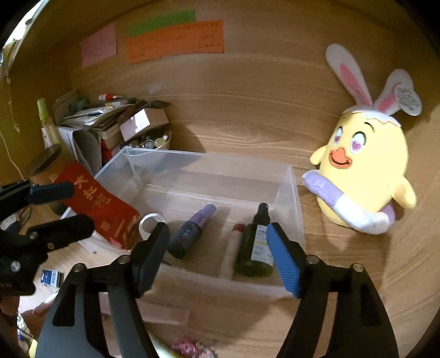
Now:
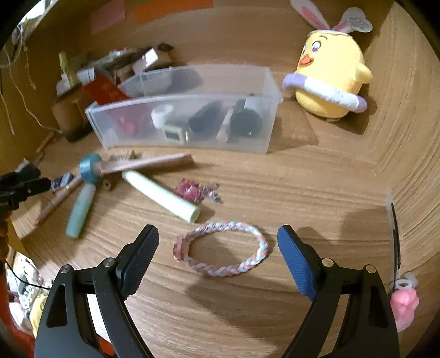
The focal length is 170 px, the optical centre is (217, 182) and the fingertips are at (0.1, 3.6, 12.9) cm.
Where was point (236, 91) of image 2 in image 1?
[244, 197]
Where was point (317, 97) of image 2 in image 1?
[345, 220]
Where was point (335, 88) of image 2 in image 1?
[369, 215]
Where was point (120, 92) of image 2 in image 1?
[100, 187]
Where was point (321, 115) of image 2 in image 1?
[341, 225]
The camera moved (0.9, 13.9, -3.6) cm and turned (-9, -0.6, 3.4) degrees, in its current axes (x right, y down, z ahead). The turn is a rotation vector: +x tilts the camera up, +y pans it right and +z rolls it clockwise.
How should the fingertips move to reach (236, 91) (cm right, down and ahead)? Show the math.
Match in image 1: (244, 197)
Lens distortion: too large to triangulate
Depth ~ 28.5 cm
Right of the camera ~ 3.6 cm
Down from the camera ~ -17.1 cm
Offset = (right, down, depth) - fingertips = (3.6, -17.1, 28.5) - (0.1, 3.6, 12.9) = (3.5, -20.7, 15.6) cm
Would the fingertips close on that exact spot? no
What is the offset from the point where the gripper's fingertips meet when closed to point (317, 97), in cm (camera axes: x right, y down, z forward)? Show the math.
Match in image 1: (345, 220)
Lens distortion: too large to triangulate
Depth ~ 20.0 cm
Right of the camera ~ 15.1 cm
Down from the camera ~ -12.9 cm
Offset = (right, down, depth) - fingertips = (15.1, -12.9, 20.0) - (0.1, 3.6, 12.9) = (15.0, -16.5, 7.1) cm
Would the fingertips close on that exact spot? no
